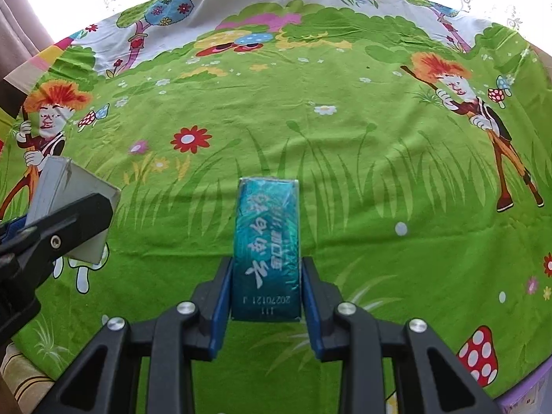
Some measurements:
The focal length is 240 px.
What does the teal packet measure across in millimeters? 30 millimeters
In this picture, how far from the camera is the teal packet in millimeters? 106 millimeters
